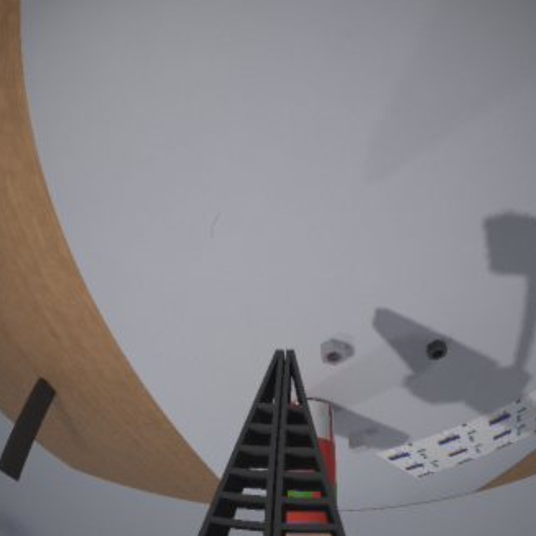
What side-to-side motion aligns the claw with the sheet of paper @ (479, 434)? (in mm) Number only. Count right as positive. Answer: 277
Identify the one nearer the gripper fingertips: the cube or the nut @ (436, 346). Answer: nut
Tool tip moves 100mm along its heading. Still short of the nut @ (332, 357) afterwards? True or false? Answer: false
how far ahead along the gripper direction is the sheet of paper
(in mm) Number only. Answer: 62
What is the lateral distance, with direction, from the gripper tips to the nut @ (332, 357)? (in mm) Number only. Positive means right. Answer: 29
Which way is the surface at (148, 232), left or right of the gripper jaws? Answer: left
what's the forward distance to the surface at (148, 232) from the fingertips along the gripper's pointing direction
(in mm) Number only. Answer: 78
